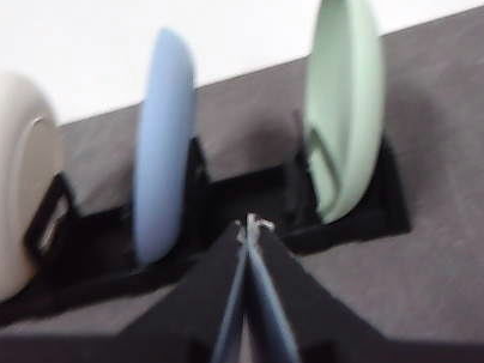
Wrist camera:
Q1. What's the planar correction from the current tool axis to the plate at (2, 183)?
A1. 181 mm left / 106 mm down

